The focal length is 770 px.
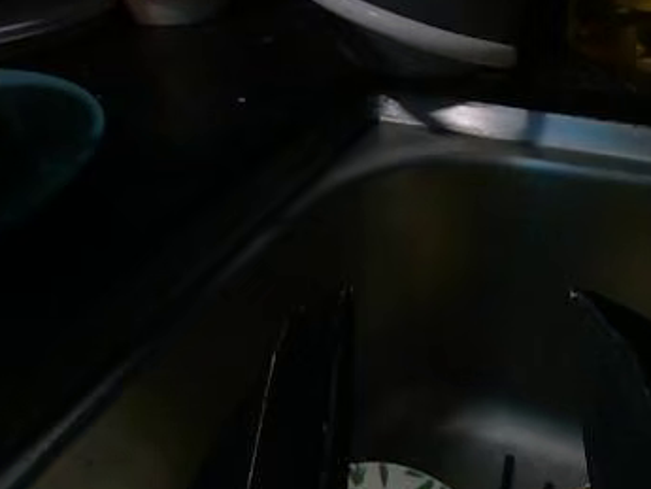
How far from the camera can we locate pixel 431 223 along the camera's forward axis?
396 mm

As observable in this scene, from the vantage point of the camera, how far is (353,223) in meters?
0.39

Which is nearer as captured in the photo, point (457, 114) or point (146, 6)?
point (457, 114)

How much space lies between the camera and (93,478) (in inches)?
10.48

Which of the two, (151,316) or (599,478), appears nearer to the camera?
(599,478)

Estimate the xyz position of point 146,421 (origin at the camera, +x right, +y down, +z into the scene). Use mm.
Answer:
(-64, 64, 287)

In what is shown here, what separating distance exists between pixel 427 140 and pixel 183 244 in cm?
15.4

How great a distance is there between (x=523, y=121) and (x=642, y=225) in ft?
0.27

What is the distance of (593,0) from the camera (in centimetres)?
40.9

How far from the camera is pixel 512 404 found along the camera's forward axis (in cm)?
44.2

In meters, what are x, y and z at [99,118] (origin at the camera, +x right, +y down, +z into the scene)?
(-0.095, -0.054, 0.328)

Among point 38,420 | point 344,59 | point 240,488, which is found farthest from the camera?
point 344,59

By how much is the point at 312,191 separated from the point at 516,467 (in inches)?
8.12

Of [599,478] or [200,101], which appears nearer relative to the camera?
[599,478]

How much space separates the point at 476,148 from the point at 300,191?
0.10 meters

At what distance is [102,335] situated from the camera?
27.4cm

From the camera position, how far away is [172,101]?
1.332ft

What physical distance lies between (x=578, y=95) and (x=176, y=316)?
0.757 ft

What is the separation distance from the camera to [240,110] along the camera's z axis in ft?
1.28

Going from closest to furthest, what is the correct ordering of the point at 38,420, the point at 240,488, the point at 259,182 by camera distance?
the point at 240,488
the point at 38,420
the point at 259,182

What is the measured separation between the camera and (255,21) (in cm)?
51.0

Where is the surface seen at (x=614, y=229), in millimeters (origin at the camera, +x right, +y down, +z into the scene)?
(146, -8, 373)
